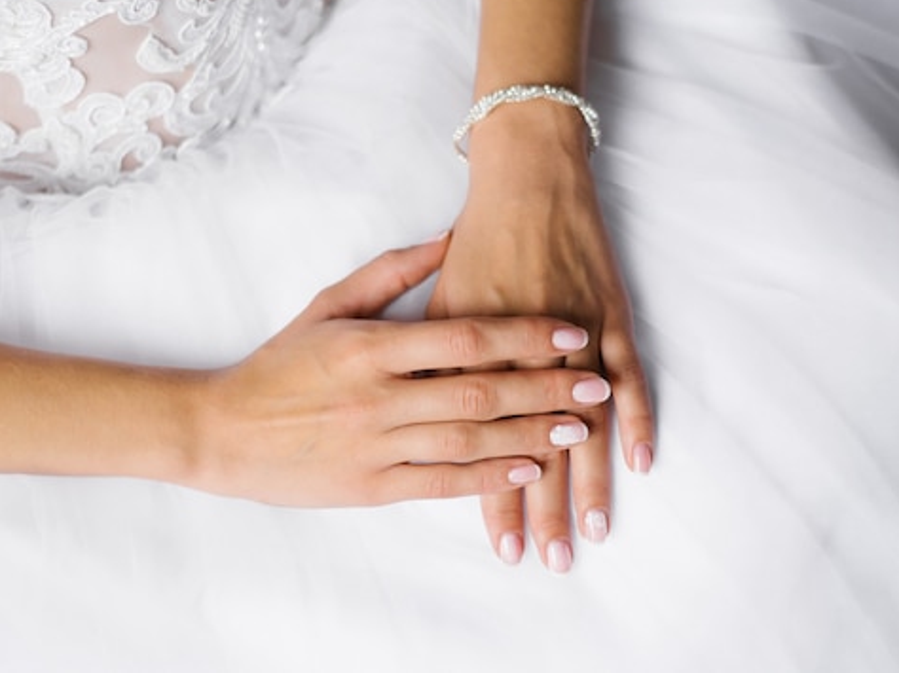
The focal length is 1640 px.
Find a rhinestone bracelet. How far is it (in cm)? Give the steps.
Position in the image: (520, 97)
Endpoints: (459, 124), (588, 103)
Size in pixels = sqrt((588 - 459)**2 + (124 - 103)**2) = 131 px
Actual size ~ 5.5 cm
Depth = focal length * actual size / size in pixels = 1640 * 5.5 / 131 = 68.9 cm
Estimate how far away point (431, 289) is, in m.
0.68
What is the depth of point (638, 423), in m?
0.61
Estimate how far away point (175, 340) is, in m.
0.66
